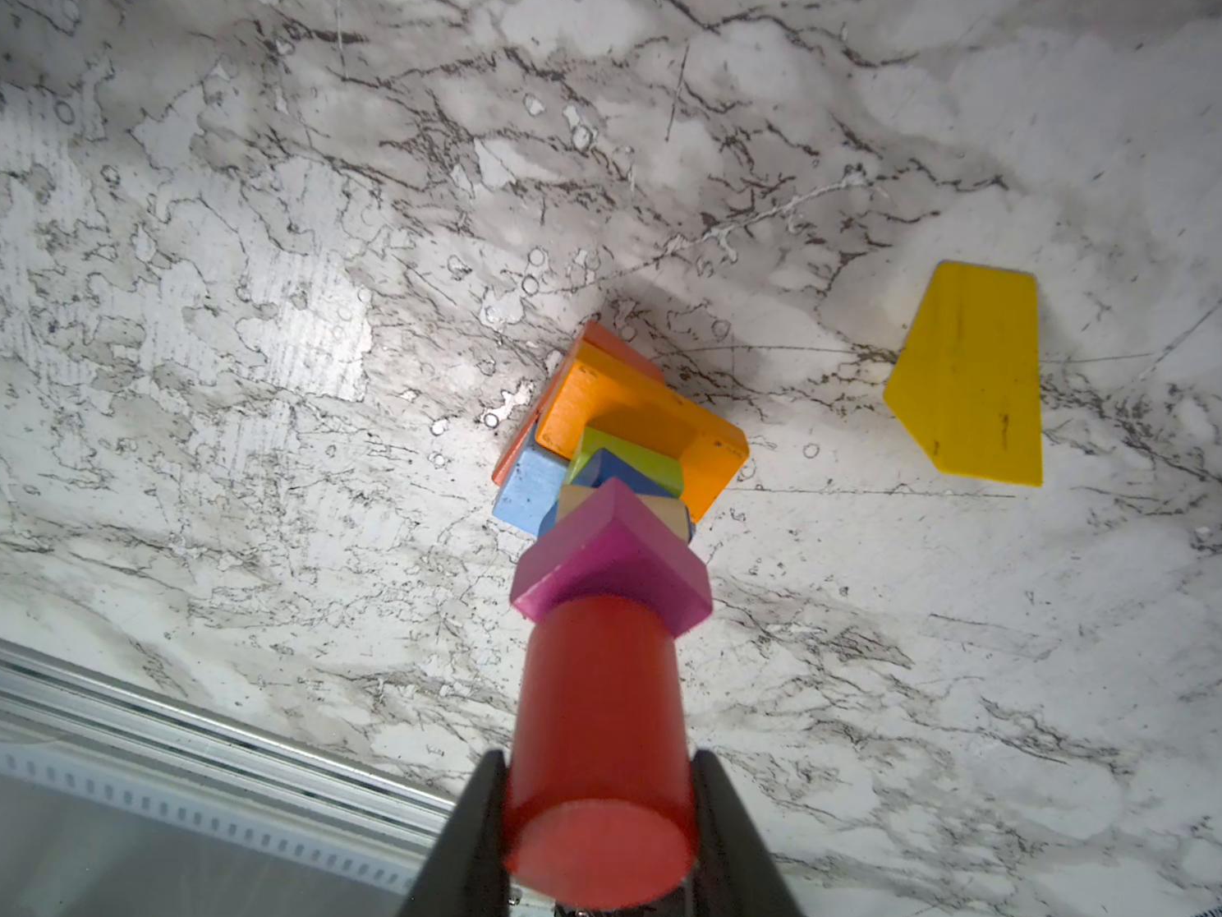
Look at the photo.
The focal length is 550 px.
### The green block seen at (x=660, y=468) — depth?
It's roughly 15.4 centimeters from the lens.

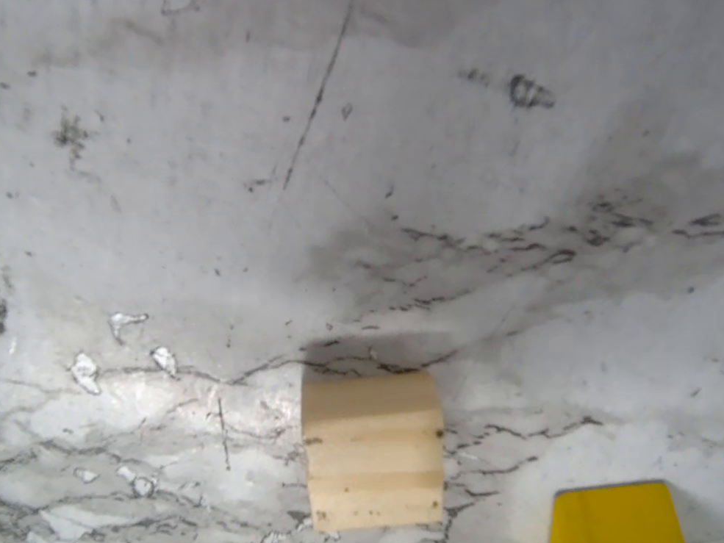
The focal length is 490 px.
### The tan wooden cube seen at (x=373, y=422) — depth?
It's roughly 10.2 centimeters from the lens.

